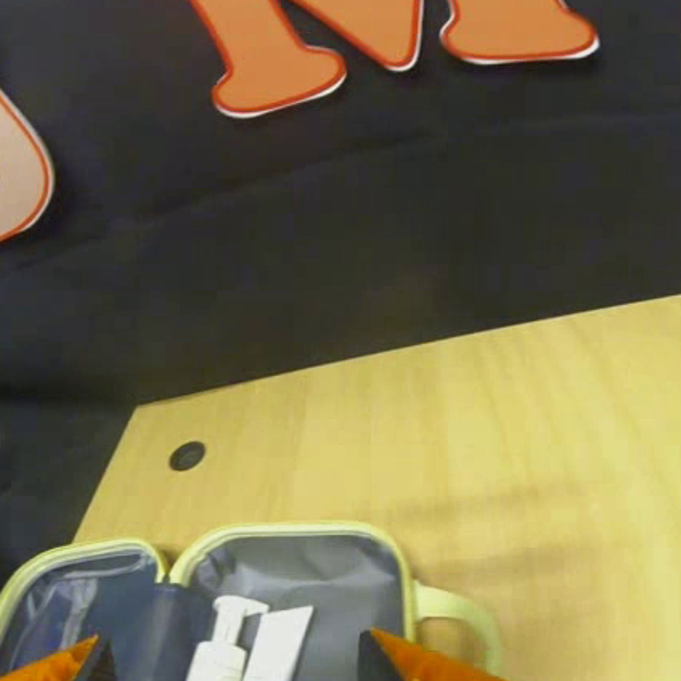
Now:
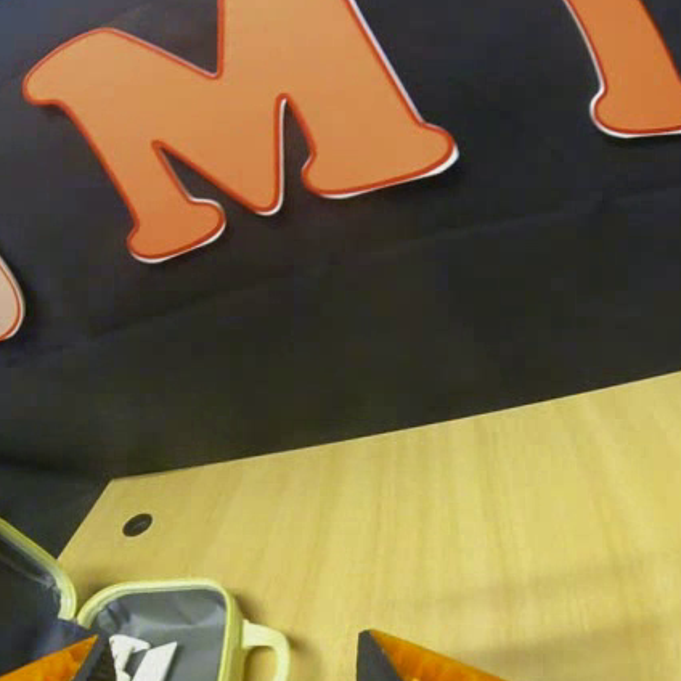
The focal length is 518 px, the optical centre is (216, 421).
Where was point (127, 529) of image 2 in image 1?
[174, 462]
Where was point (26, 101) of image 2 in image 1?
out of view
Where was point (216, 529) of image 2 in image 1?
[295, 453]
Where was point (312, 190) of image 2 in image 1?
[451, 51]
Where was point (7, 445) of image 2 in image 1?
[13, 375]
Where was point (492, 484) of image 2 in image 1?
[610, 390]
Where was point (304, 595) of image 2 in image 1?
[439, 523]
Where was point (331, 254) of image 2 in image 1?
[459, 124]
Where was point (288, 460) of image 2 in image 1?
[365, 370]
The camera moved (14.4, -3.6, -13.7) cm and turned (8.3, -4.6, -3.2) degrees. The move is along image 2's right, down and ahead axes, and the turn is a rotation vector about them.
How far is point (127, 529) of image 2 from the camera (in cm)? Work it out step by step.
Same point in image 1: (174, 462)
Lens distortion: too large to triangulate
Estimated depth ≈ 83.0 cm
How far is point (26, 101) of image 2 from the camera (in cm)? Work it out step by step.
Same point in image 1: out of view, so can't triangulate
Estimated depth ≈ 43.2 cm
